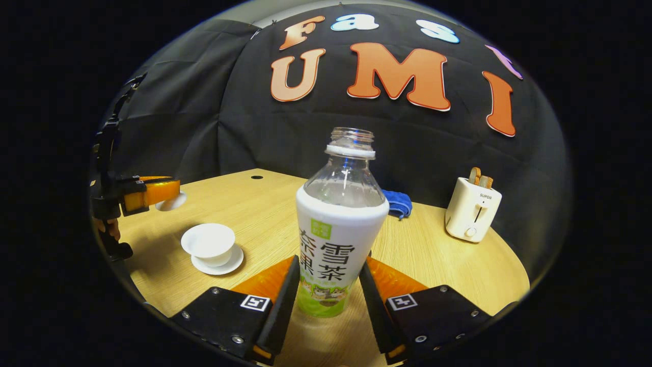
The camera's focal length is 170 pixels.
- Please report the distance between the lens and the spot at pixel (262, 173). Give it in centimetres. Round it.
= 64
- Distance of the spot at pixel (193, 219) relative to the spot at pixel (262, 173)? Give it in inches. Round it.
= 16
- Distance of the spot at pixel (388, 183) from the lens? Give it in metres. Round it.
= 0.47
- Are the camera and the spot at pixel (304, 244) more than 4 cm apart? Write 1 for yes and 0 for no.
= 1
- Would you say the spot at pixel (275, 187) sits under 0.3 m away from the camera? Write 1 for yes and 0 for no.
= 0
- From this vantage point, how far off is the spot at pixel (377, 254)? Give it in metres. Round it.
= 0.23
